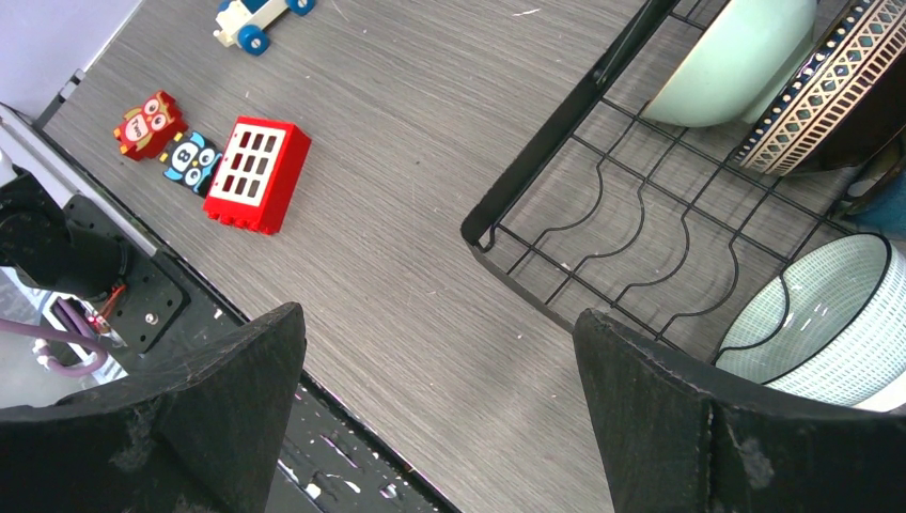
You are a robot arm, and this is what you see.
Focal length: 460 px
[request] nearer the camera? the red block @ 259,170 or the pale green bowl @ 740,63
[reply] the pale green bowl
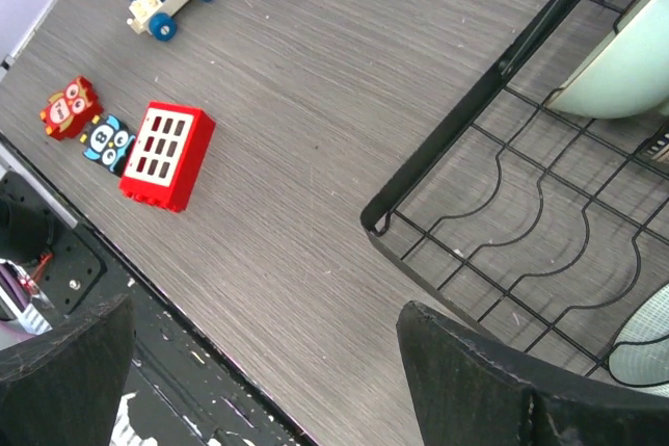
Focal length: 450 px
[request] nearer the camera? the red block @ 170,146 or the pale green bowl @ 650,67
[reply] the pale green bowl
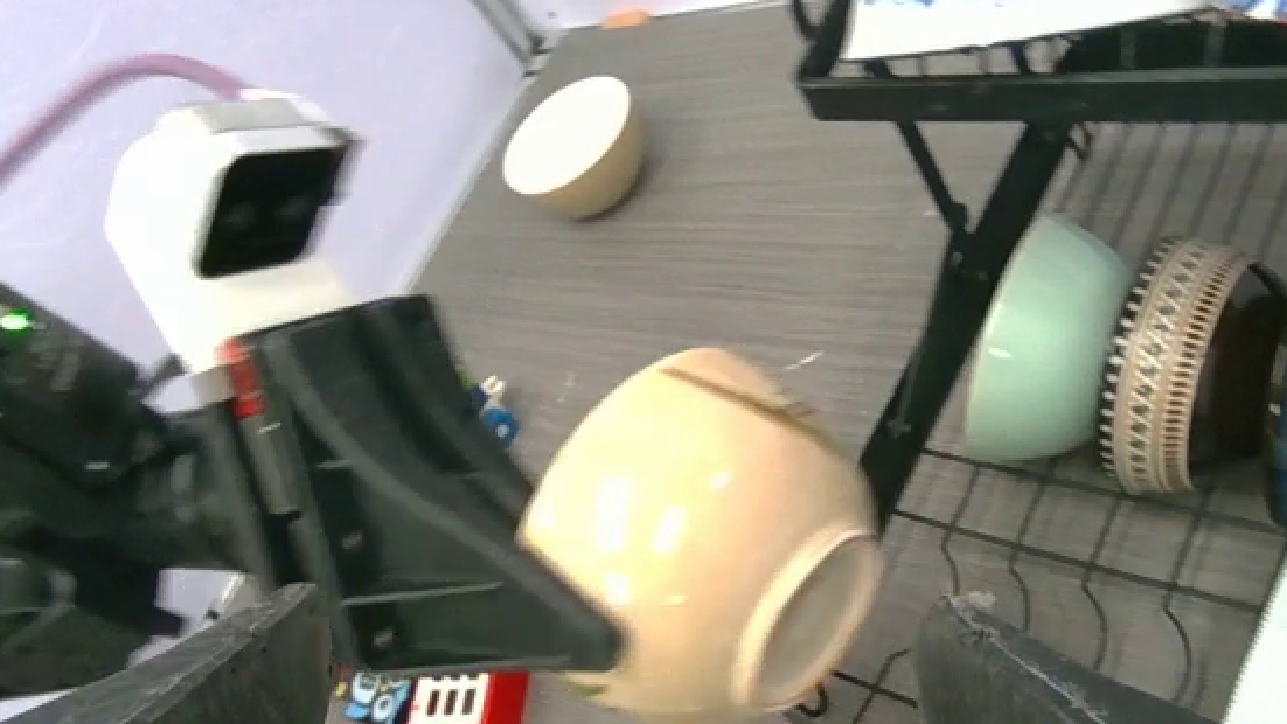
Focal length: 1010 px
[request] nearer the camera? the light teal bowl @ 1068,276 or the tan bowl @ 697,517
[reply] the tan bowl
